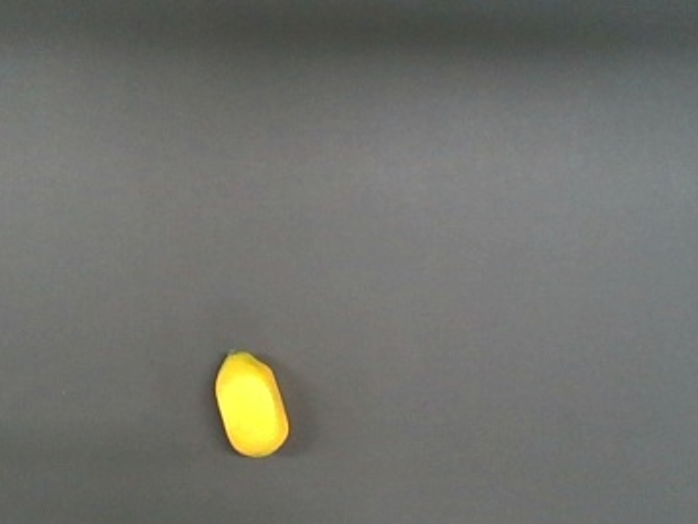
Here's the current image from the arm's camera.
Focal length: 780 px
true distance the surface at <302, 122> to the surface at <242, 519> (cm) ... 30.6
distance from camera to the surface at <591, 32> (cm) ... 57.6
the surface at <242, 519> range from camera (cm) ... 59.2
the surface at <593, 165> depth (from camera) (cm) ... 58.5
distance from camera to the surface at <597, 16> (cm) ... 57.5
the surface at <302, 122> depth value (cm) ... 57.1
